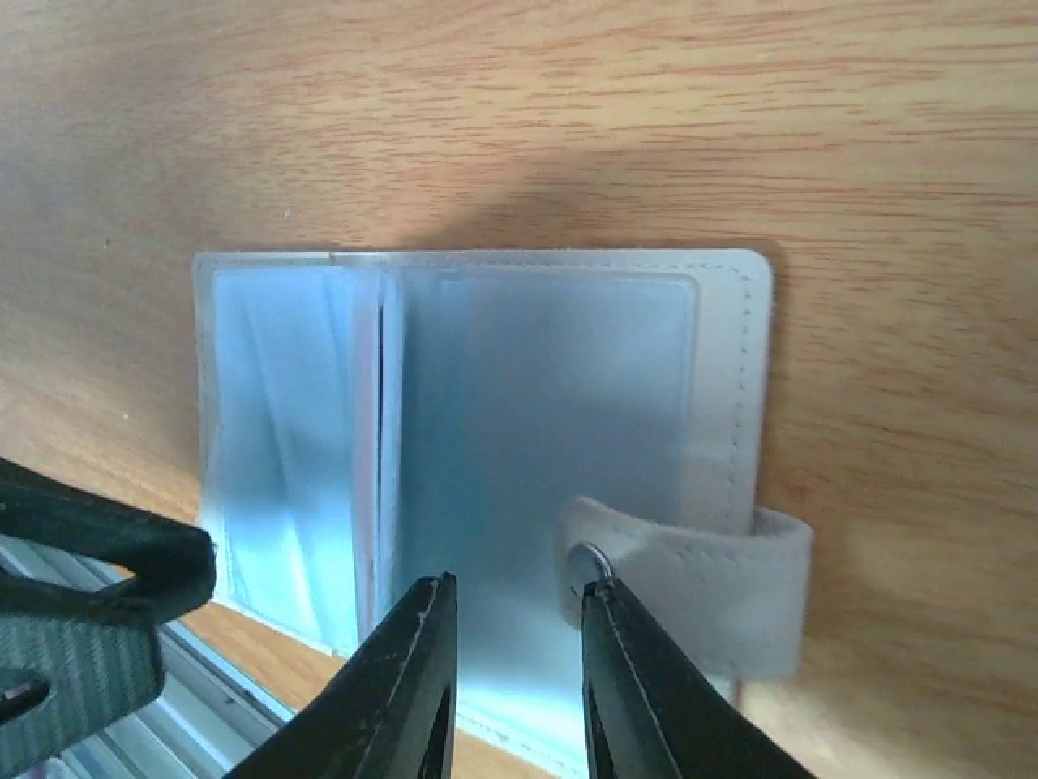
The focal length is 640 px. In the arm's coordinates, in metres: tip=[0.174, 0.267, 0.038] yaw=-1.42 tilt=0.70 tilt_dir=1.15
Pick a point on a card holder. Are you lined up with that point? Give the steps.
Card holder: at (568, 396)
Where the gripper would land if lowered straight down: (576, 574)
Gap right in the picture ≈ -0.008 m
Gap up in the picture ≈ 0.029 m
Picture right, in the arm's axes = (cos(yaw), sin(yaw)) = (cos(-1.42), sin(-1.42)) = (0.150, -0.989)
Picture up, in the arm's axes = (-sin(yaw), cos(yaw)) = (0.989, 0.150)
Move = gap right * picture right + gap up * picture up = -0.008 * (0.150, -0.989) + 0.029 * (0.989, 0.150) = (0.027, 0.012) m
Goal = tip + move = (0.174, 0.267) + (0.027, 0.012) = (0.201, 0.279) m
Length of the move = sqrt(0.027^2 + 0.012^2) = 0.030 m
Lined up (within 0.02 m)? 0.030 >= 0.02, so no
